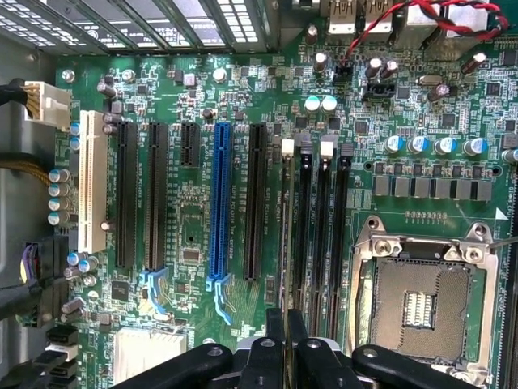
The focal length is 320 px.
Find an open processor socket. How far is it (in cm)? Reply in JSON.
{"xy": [421, 304], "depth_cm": 17.9}
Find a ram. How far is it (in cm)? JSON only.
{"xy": [286, 243], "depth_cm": 18.8}
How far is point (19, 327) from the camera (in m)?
0.200
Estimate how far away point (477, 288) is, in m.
0.175
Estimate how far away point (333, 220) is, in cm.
18.3
